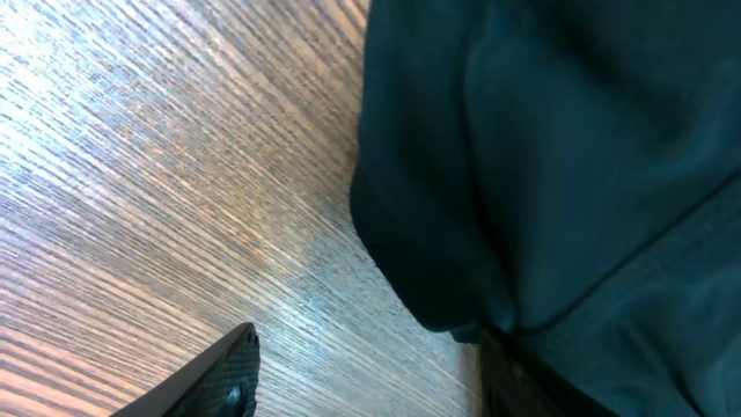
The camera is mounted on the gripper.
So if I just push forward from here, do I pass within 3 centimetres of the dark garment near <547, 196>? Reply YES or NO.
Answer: NO
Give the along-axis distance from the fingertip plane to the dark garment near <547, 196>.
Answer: approximately 2.6 centimetres
